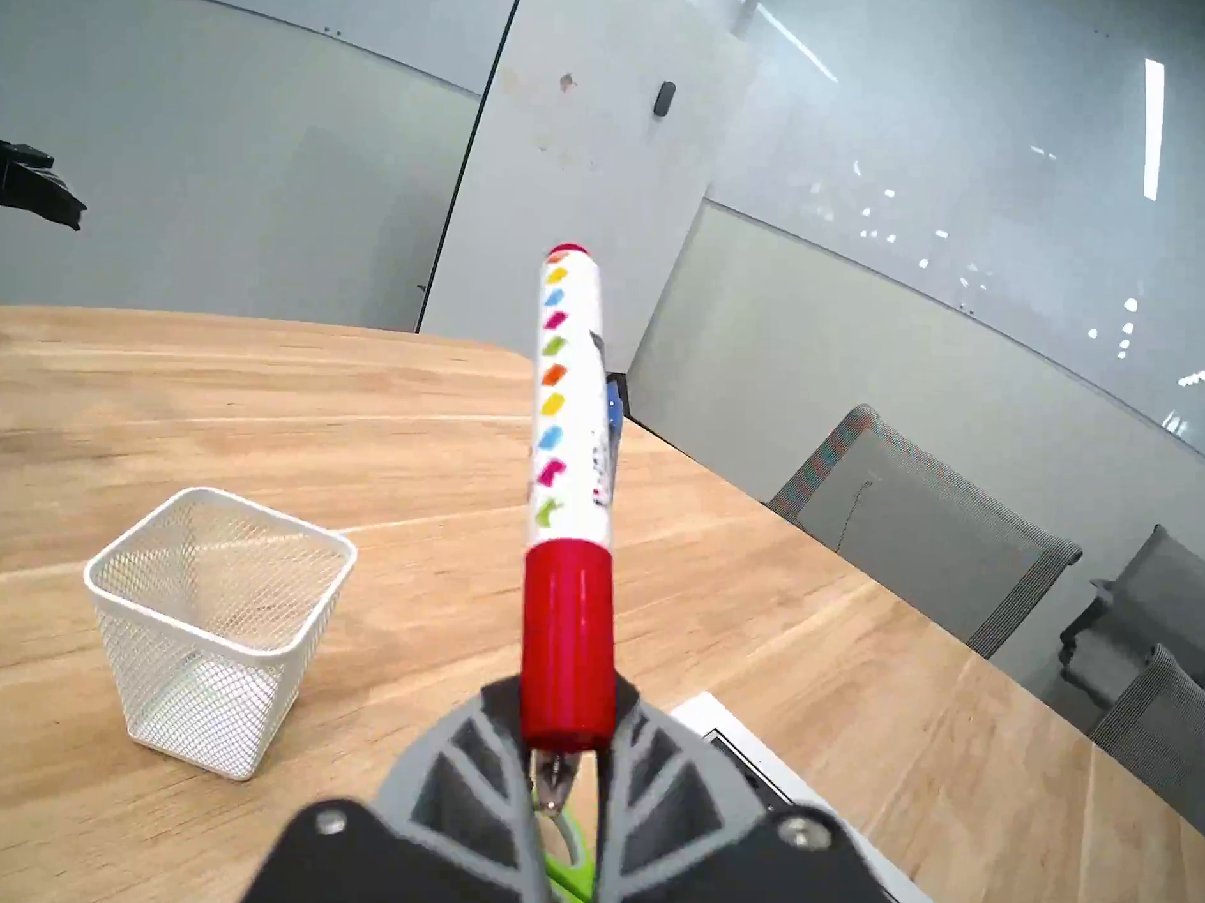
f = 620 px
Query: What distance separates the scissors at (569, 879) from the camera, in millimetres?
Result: approx. 295 millimetres
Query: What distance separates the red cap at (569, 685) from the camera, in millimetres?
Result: approx. 99 millimetres
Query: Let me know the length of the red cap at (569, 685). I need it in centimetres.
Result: approx. 3.6 centimetres
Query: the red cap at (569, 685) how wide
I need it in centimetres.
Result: approx. 1.5 centimetres
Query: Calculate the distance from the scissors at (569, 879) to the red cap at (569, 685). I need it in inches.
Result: approx. 9.7 inches
